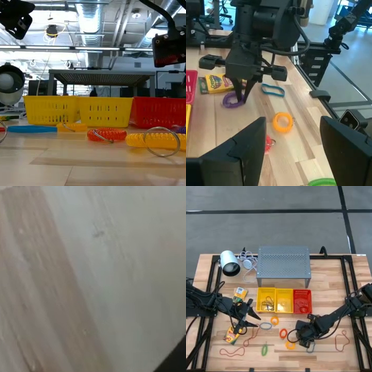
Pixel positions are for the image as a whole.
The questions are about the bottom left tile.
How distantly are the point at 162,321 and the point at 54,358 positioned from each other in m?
0.04

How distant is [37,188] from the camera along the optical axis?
0.360 ft

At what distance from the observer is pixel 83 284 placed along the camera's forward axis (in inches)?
4.27

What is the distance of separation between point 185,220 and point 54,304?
0.05m

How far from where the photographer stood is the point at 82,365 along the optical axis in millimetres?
111

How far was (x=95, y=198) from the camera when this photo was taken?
0.345 feet

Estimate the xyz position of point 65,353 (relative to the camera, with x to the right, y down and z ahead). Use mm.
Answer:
(-8, 23, 112)

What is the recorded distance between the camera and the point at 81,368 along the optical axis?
0.363 feet

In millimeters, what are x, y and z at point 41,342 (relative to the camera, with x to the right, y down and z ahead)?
(-15, 20, 114)

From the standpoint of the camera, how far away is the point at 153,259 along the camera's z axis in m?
0.10

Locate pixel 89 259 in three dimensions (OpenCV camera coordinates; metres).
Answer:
(0.000, -0.006, 0.107)

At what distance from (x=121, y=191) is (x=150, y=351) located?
48 mm

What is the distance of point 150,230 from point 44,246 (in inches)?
1.28

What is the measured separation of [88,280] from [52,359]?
1.09 inches

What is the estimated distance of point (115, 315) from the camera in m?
0.11

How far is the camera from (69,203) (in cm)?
10.8

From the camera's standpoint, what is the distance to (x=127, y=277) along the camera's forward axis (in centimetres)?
10.4
